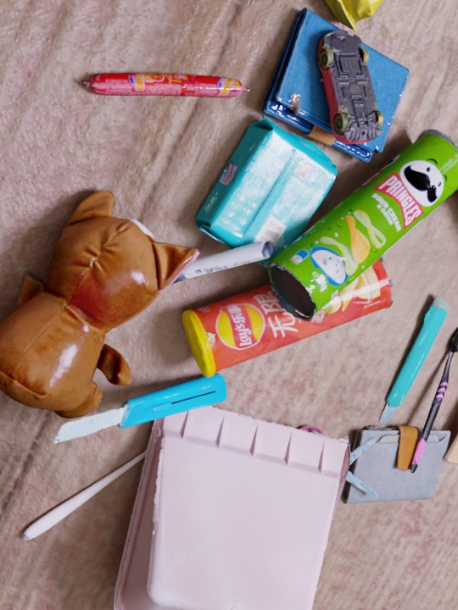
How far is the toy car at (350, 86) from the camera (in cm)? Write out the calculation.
Edges: (335, 30), (363, 143)
Actual span ~ 10.9 cm
Span in the image = sqrt((363 - 335)**2 + (143 - 30)**2) = 116 px
Focal length ~ 780 px
Distance from the camera = focal length * actual span / span in the image = 780 * 10.9 / 116 = 73.3 cm
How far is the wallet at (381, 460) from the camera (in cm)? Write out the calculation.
Edges: (350, 463), (442, 463)
Actual span ~ 11.5 cm
Span in the image = 442 - 350 = 92 px
Distance from the camera = focal length * actual span / span in the image = 780 * 11.5 / 92 = 97.5 cm
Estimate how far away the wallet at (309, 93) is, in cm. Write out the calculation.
Edges: (281, 59), (394, 115)
Actual span ~ 12.4 cm
Span in the image = sqrt((394 - 281)**2 + (115 - 59)**2) = 126 px
Distance from the camera = focal length * actual span / span in the image = 780 * 12.4 / 126 = 76.8 cm
